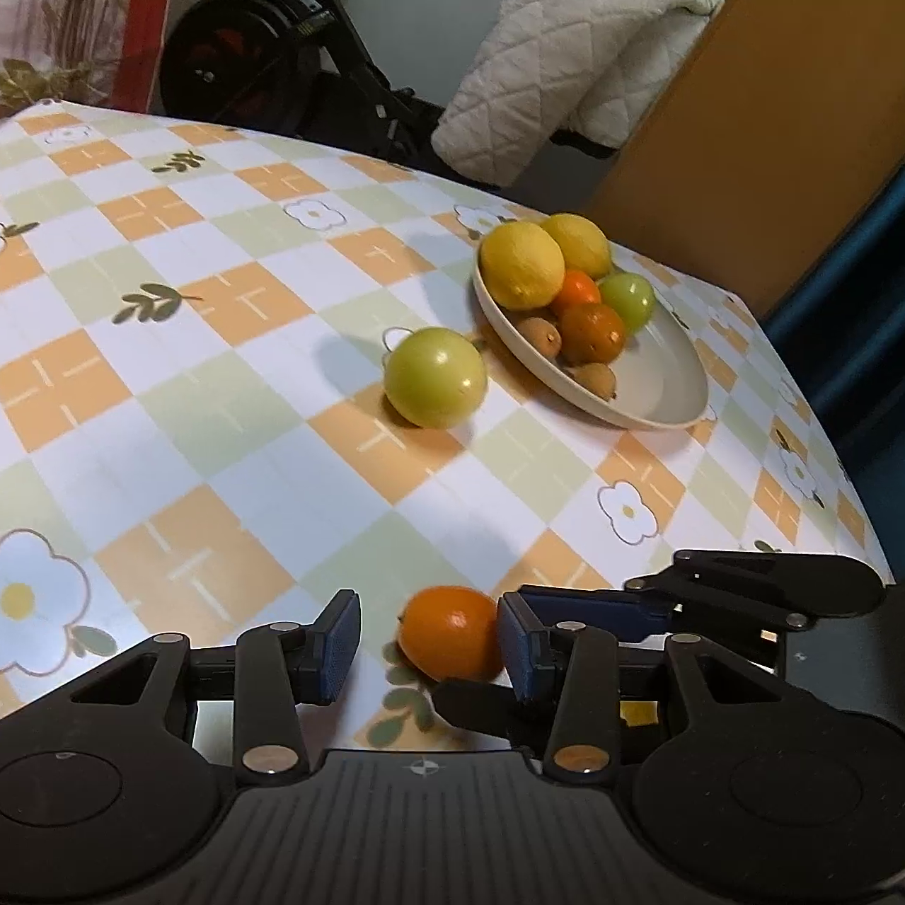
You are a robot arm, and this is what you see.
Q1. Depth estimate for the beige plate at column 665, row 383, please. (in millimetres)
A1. Estimated at 368 millimetres.

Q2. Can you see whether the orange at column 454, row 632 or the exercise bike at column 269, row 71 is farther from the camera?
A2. The exercise bike is farther.

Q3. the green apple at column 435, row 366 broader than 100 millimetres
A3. no

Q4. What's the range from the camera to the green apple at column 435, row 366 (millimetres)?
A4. It's about 227 millimetres away.

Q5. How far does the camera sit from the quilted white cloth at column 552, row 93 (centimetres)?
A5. Somewhere near 63 centimetres.

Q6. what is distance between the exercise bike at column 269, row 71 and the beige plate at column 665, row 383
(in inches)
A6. Estimated: 43 inches.

